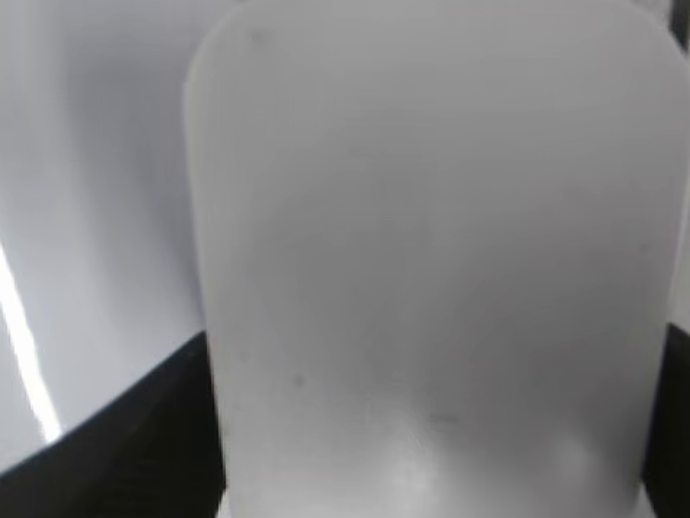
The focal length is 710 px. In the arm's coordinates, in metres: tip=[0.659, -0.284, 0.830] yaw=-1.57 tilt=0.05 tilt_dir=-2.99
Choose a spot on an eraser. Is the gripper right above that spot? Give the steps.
Eraser: pixel (439, 282)
Spot straight below the gripper: (434, 375)
Gap right in the picture ≈ 0.000 m
Gap up in the picture ≈ 0.028 m
Picture right, in the arm's axes = (cos(yaw), sin(yaw)) = (cos(-1.57), sin(-1.57)) = (0.001, -1.000)
Picture up, in the arm's axes = (-sin(yaw), cos(yaw)) = (1.000, 0.001)
Move = gap right * picture right + gap up * picture up = 0.000 * (0.001, -1.000) + 0.028 * (1.000, 0.001) = (0.028, 0.000) m
New position = tip + move = (0.659, -0.284) + (0.028, 0.000) = (0.687, -0.284) m
Length of the move = sqrt(0.028^2 + 0.000^2) = 0.028 m
Lined up (within 0.02 m)? 0.028 >= 0.02, so no
